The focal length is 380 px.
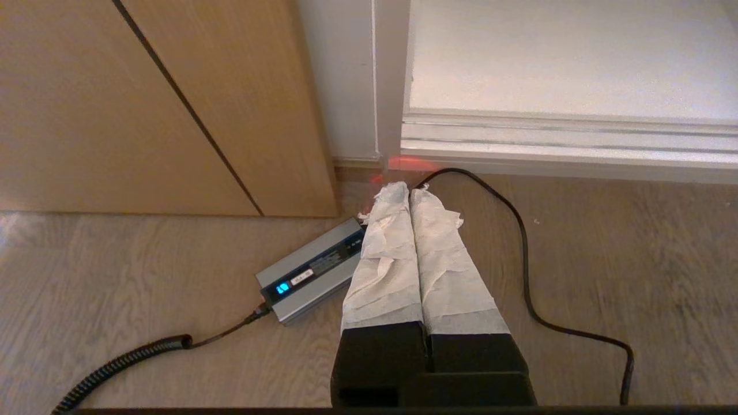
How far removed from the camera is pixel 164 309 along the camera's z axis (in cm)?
71.5

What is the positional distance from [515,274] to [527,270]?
0.025 metres

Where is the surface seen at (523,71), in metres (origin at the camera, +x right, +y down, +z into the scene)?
(0.349, -0.320, 0.846)

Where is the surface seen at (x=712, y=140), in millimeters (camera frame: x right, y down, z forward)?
(710, -149, 767)

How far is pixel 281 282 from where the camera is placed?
2.237ft

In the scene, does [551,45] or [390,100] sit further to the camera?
[551,45]

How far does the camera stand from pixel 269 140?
542 millimetres

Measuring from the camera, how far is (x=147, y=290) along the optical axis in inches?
28.81

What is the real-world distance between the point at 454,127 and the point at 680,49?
58.5 centimetres

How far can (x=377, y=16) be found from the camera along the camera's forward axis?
495 mm

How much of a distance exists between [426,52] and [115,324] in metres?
0.872

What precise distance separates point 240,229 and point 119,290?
26.0 cm

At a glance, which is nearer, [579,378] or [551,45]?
[579,378]

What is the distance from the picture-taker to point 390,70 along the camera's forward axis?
1.899ft

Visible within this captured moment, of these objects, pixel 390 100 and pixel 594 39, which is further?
pixel 594 39

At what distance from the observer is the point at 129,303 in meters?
0.722

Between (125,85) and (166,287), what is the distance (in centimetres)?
42.9

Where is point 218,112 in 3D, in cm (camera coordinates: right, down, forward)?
(-20.0, -13.2, 49.0)

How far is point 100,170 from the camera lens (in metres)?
0.630

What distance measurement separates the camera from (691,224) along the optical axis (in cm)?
75.7

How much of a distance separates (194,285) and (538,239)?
0.693 meters
